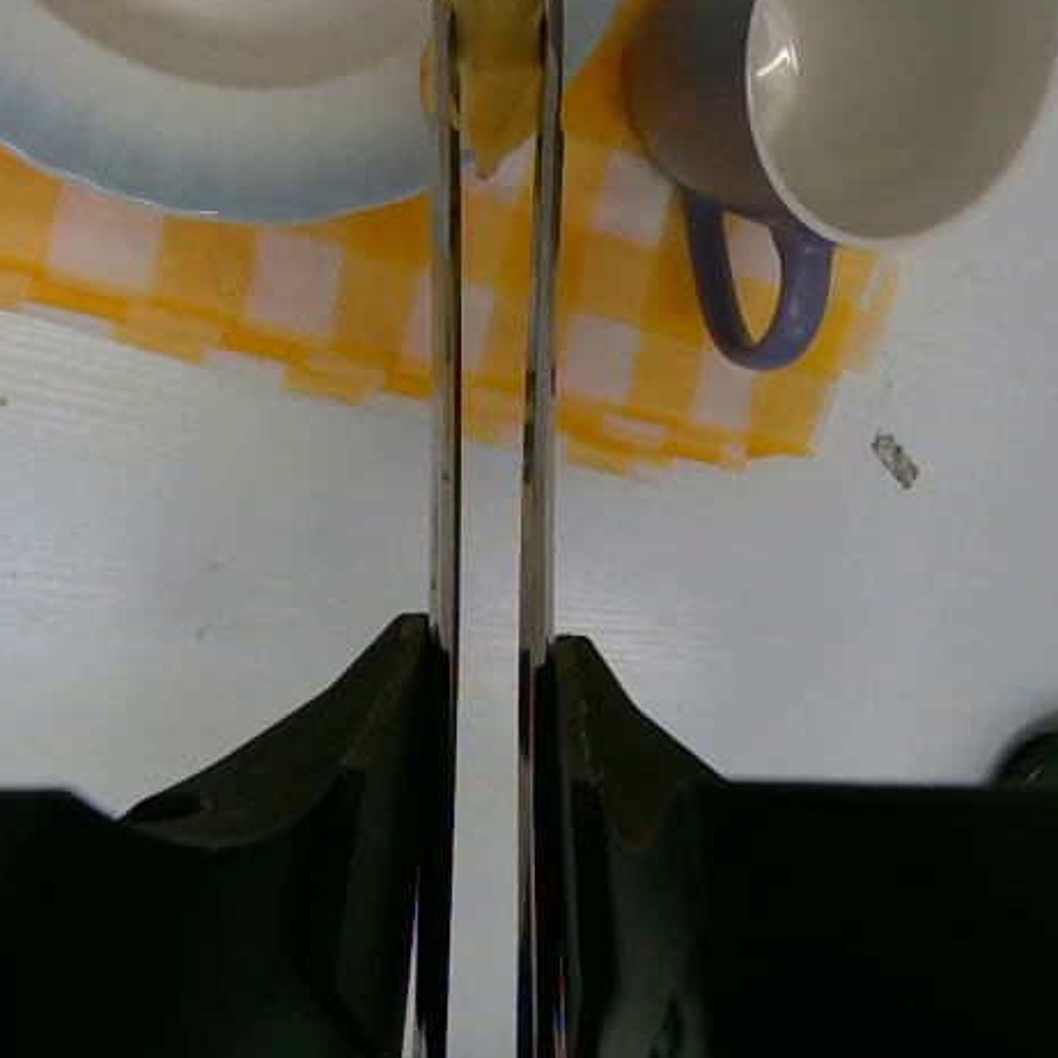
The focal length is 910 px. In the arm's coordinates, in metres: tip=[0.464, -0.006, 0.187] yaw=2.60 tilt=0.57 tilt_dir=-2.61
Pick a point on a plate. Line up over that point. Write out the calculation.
Plate: at (205, 99)
Where the gripper would land: (368, 411)
Error right in the picture ~ -0.039 m
Error up in the picture ~ 0.090 m
Picture right, in the arm's axes = (cos(yaw), sin(yaw)) = (cos(2.60), sin(2.60)) = (-0.857, 0.516)
Picture up, in the arm's axes = (-sin(yaw), cos(yaw)) = (-0.516, -0.857)
Move = error right * picture right + error up * picture up = -0.039 * (-0.857, 0.516) + 0.090 * (-0.516, -0.857) = (-0.013, -0.097) m
Goal = tip + move = (0.464, -0.006) + (-0.013, -0.097) = (0.451, -0.103) m
Length of the move = sqrt((-0.013)**2 + (-0.097)**2) = 0.098 m
Lined up before moving (within 0.02 m)? 0.098 >= 0.02, so no
